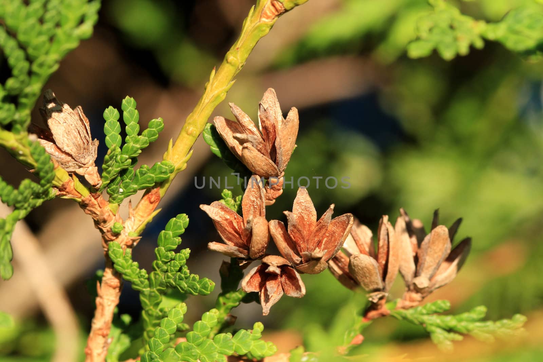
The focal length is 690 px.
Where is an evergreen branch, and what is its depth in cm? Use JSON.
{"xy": [161, 273], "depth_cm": 8.4}
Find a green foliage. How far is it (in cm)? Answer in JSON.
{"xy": [459, 323], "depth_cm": 9.0}
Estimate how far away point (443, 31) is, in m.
0.09
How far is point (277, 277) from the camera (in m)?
0.08
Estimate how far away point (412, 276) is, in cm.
8.8
